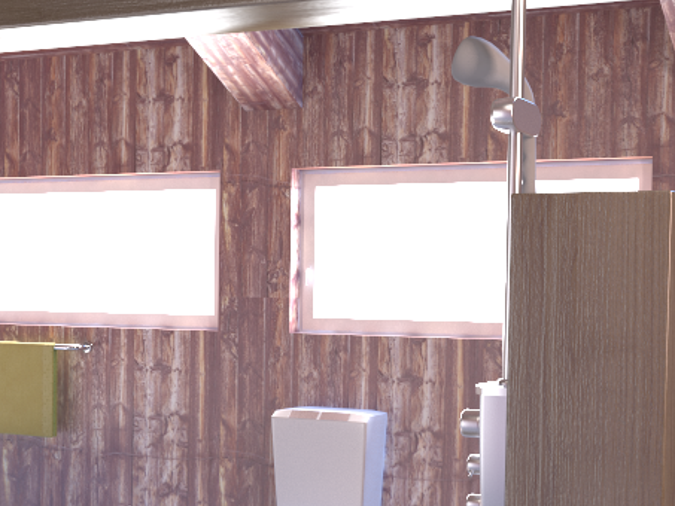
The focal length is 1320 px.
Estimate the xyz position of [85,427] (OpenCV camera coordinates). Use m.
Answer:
(-0.97, 0.67, 5.03)

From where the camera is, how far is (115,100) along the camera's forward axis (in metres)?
5.02

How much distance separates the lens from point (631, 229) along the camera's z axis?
2083 millimetres

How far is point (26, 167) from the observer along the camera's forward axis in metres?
5.19

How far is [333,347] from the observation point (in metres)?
4.60

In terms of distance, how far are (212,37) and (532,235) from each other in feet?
7.97

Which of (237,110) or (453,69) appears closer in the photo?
(453,69)

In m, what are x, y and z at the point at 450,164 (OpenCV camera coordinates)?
(0.38, -0.29, 4.48)

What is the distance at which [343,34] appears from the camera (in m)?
4.62

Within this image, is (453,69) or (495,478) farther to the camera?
(453,69)

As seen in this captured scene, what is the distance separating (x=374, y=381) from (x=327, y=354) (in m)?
0.20

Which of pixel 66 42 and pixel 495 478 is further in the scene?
pixel 66 42

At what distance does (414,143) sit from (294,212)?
1.68ft

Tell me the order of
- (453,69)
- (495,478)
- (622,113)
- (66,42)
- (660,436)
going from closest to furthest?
(660,436) → (495,478) → (453,69) → (66,42) → (622,113)

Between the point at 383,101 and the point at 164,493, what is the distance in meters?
1.65

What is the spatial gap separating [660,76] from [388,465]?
155 centimetres

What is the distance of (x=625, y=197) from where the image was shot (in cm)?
209

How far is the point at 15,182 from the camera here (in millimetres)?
5302

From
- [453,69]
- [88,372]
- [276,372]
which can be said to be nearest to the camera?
[453,69]

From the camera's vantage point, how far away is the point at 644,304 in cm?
207

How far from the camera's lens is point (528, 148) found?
2.35m

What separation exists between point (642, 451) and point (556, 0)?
1315 mm

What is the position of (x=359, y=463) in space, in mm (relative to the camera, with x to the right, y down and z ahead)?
(74, 699, 4346)
